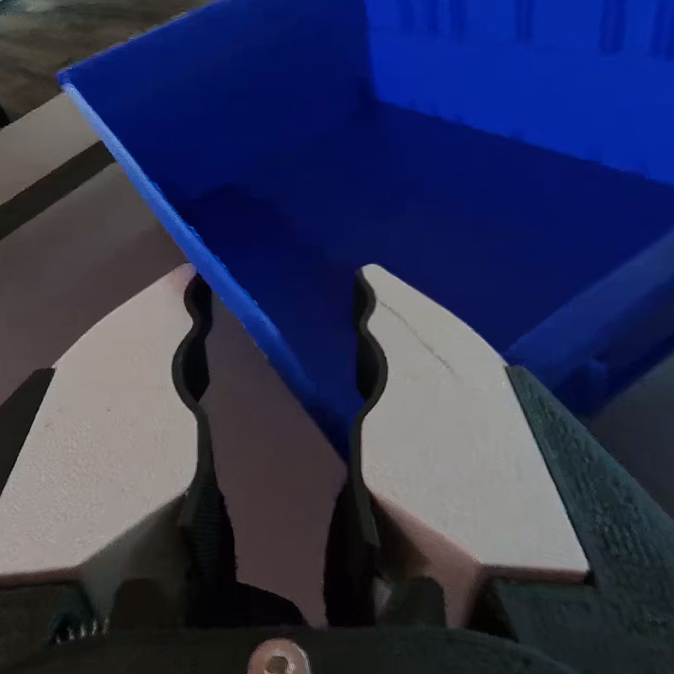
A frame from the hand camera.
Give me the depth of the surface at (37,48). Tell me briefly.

About 2844 mm from the camera.

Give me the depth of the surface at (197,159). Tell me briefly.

About 329 mm from the camera.

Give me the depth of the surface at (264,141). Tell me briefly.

About 348 mm from the camera.

